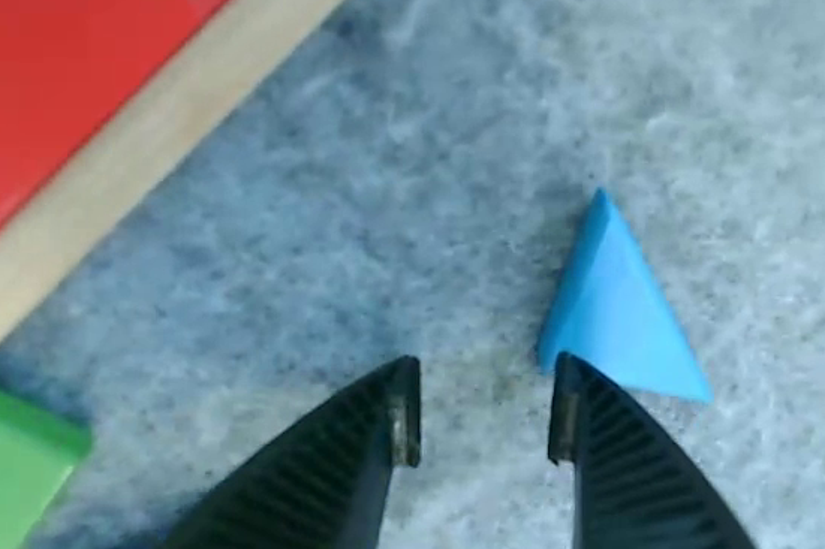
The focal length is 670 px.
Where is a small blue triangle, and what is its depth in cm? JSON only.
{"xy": [611, 319], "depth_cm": 9.8}
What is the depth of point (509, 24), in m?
0.09
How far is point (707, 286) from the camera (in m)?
0.10
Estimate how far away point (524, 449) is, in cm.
10.7
